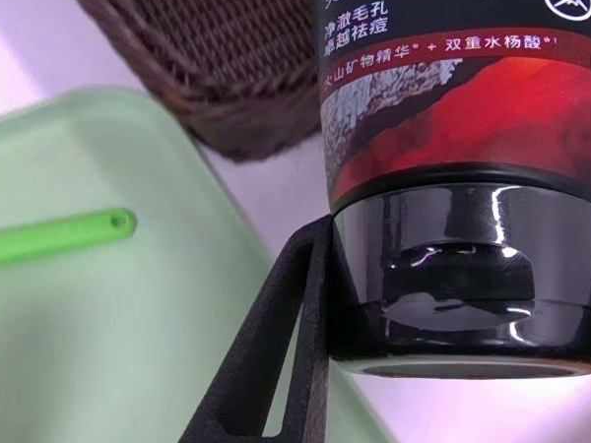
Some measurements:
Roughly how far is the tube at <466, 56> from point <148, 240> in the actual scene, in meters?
0.227
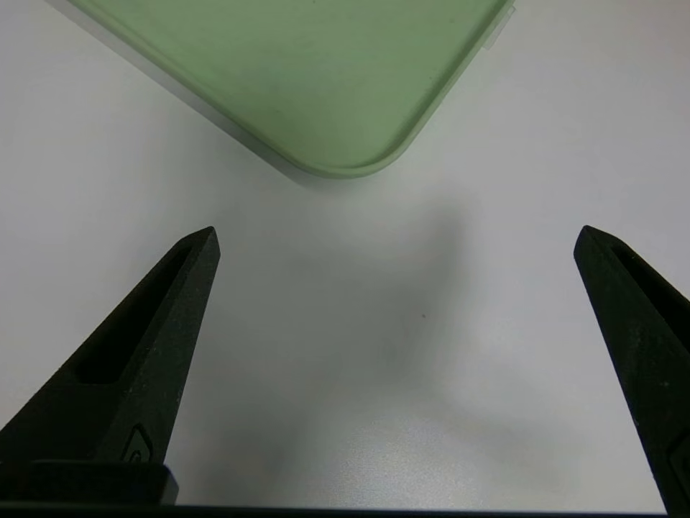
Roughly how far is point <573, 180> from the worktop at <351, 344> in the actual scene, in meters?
0.132
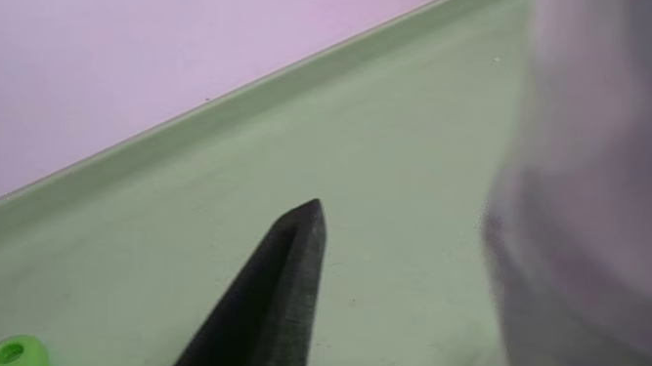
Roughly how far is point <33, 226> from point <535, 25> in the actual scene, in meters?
0.194
